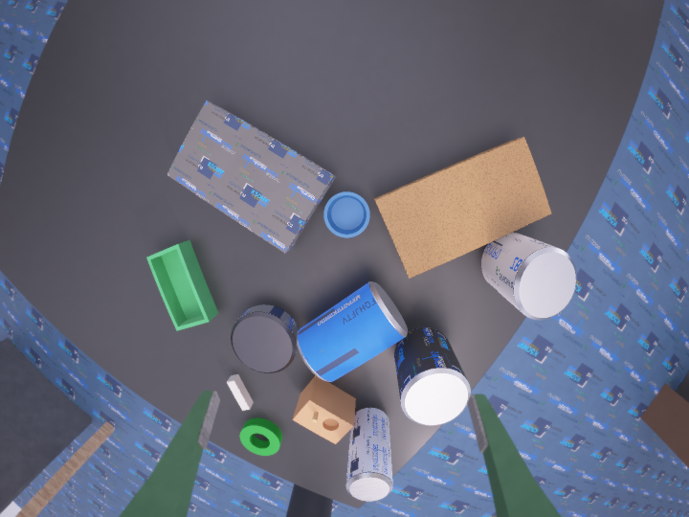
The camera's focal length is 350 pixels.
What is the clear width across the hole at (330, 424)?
Approximately 0.8 inches
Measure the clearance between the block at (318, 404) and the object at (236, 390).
Approximately 3.0 inches
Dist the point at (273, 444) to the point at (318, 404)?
Approximately 5.7 inches
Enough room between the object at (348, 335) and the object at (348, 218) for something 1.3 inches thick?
Yes
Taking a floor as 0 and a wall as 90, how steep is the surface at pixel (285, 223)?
Approximately 0°
